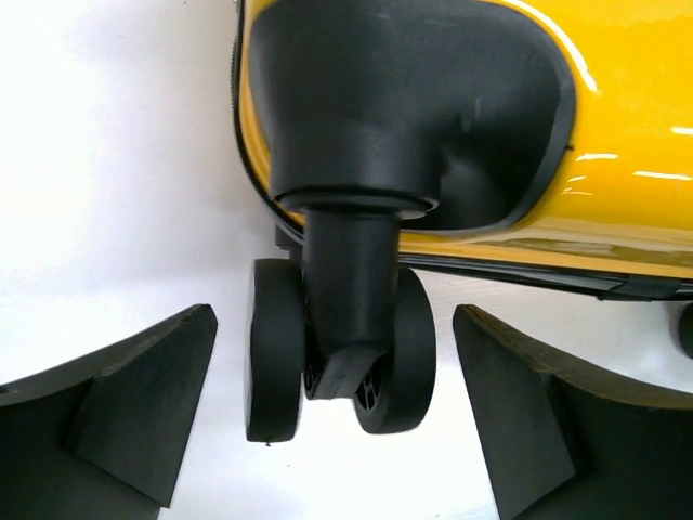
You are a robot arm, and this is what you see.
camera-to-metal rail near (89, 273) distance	Not in the image
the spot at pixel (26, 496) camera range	66 millimetres
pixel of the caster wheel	(403, 358)
